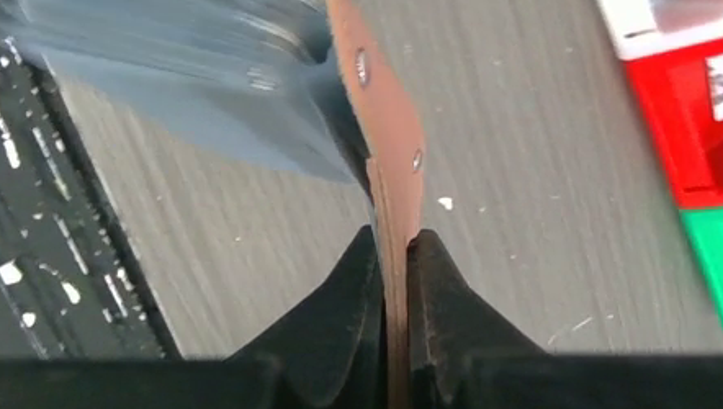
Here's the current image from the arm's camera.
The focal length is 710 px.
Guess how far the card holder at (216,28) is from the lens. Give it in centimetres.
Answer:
11.8 cm
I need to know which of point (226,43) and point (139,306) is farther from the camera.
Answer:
Point (139,306)
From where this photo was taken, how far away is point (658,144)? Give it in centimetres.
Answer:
46.6 cm
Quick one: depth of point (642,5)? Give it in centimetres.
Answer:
41.6 cm
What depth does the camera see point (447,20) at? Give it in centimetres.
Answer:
43.3 cm
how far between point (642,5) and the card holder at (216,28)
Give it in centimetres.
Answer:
36.9 cm
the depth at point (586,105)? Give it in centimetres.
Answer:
47.6 cm
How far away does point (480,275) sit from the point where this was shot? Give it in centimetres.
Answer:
49.4 cm
